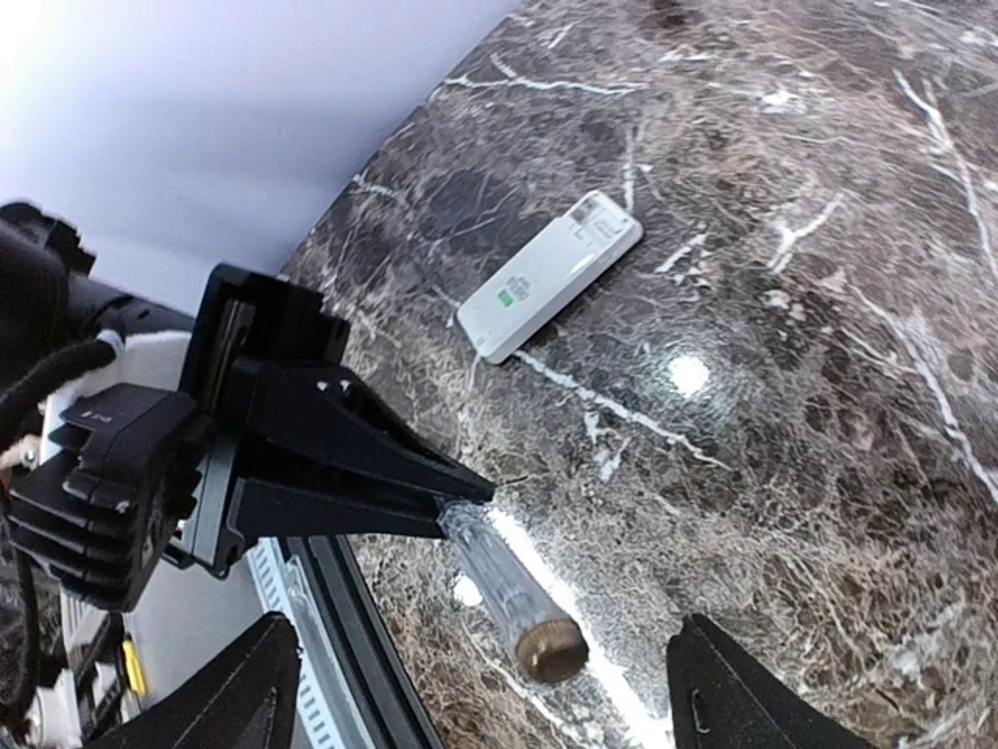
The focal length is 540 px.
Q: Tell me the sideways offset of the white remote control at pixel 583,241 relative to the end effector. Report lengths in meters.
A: 0.06 m to the right, more or less.
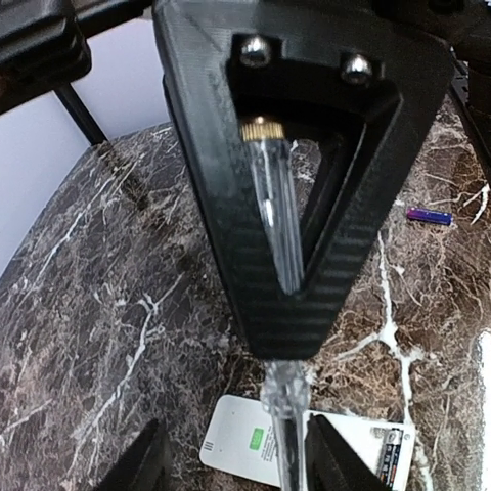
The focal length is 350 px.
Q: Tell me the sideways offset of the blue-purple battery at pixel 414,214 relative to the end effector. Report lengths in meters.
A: 0.16 m to the right, more or less.
